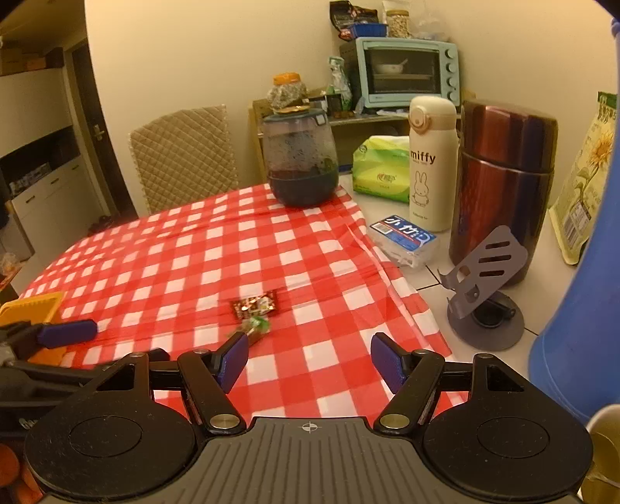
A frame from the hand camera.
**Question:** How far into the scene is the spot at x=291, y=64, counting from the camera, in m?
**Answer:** About 1.069 meters

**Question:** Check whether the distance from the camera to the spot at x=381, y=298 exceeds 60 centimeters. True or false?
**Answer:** False

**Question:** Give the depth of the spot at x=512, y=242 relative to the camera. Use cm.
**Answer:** About 20.2 centimeters

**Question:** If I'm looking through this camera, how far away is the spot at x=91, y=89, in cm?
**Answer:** About 195.5 centimeters

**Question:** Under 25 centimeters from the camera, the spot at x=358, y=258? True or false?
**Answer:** False

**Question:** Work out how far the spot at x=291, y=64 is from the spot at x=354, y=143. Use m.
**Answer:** About 0.491 meters

